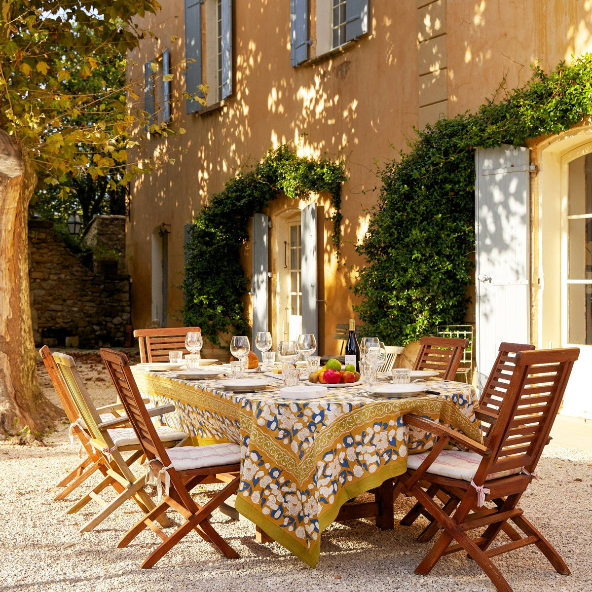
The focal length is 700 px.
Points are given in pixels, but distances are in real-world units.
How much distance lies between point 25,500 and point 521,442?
2.89 meters

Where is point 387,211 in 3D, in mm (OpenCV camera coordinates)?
(913, -849, 7051)

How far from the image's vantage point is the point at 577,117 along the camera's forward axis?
5.68m

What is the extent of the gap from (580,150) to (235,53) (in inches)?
239

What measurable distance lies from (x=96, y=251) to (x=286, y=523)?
44.9 ft

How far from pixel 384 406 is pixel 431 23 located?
528cm

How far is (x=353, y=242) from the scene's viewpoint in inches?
315

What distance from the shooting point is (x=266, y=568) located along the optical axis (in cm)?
298

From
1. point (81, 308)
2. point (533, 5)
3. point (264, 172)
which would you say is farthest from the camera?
point (81, 308)

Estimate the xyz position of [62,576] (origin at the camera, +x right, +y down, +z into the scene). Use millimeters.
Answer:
(-980, 1176, 2947)

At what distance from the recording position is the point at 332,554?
10.2 feet

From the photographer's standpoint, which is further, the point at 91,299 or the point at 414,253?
the point at 91,299

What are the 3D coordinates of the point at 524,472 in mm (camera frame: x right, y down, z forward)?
(947, 732, 2916)

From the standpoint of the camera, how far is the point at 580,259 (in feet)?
20.4

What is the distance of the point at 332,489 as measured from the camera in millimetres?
2818

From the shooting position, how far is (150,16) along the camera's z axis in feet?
44.6

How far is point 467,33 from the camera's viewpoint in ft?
22.0

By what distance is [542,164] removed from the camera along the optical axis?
6184 mm

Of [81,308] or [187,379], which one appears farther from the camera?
[81,308]

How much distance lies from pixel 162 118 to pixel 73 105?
22.3 feet

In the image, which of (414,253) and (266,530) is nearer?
(266,530)

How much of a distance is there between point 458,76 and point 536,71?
0.97 metres

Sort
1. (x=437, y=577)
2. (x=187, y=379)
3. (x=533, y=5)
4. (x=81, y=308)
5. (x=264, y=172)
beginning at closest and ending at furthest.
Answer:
(x=437, y=577), (x=187, y=379), (x=533, y=5), (x=264, y=172), (x=81, y=308)
